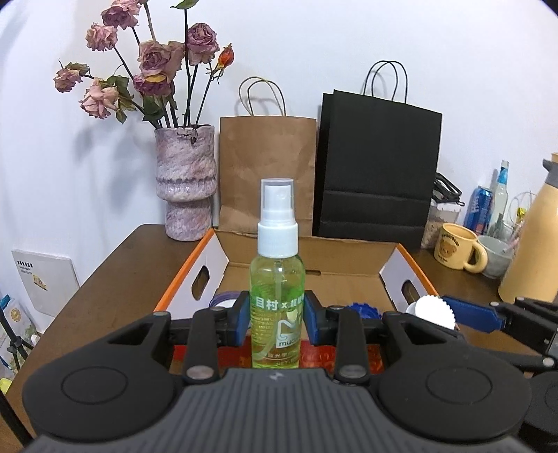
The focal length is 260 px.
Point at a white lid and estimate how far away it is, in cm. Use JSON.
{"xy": [278, 228], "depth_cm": 13.0}
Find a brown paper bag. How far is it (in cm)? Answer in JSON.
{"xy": [258, 148], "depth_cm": 51.9}
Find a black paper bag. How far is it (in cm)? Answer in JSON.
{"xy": [376, 154], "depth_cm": 47.4}
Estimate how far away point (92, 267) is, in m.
0.696
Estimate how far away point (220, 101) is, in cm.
52.5
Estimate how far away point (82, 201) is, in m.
0.606
